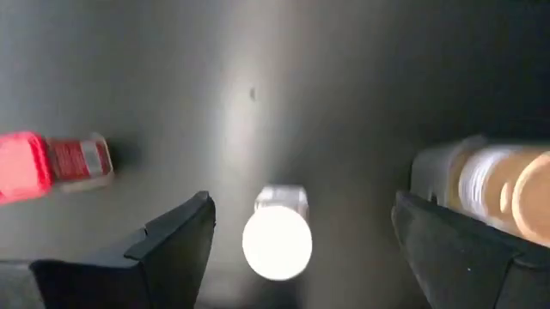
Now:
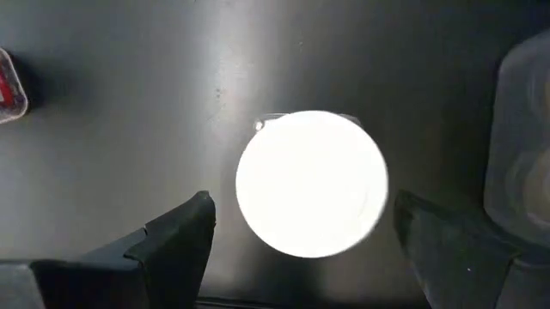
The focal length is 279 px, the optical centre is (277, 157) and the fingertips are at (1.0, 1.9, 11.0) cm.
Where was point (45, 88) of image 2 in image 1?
[123, 161]
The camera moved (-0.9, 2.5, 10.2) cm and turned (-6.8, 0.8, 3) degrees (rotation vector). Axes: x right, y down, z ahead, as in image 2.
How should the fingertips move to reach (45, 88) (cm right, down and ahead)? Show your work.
Same point in image 1: (123, 161)
Lens distortion: small
With the camera's turn undone = (123, 161) rotated by (6.8, -0.8, -3) degrees = (117, 136)
Shift in x = 117 − 45 = 72 px
Pixels from centre = 117 − 277 = -160 px
Depth = (focal length × move right − pixels from centre × move ahead) / shift = (279 × (-0.9) − (-160) × 10.2) / 72 = (-251.1 − (-1632)) / 72 = 1380.9 / 72 = 19.2 cm
Right of the camera ≈ -16.2 cm
Down from the camera ≈ -4.8 cm
From the fingertips = (right, down, depth) − fingertips = (-16.2, -4.8, 19.2) − (1.0, 1.9, 11.0) = (-17.2, -6.7, 8.2) cm
If I closed now, would that point be between the fingertips? no
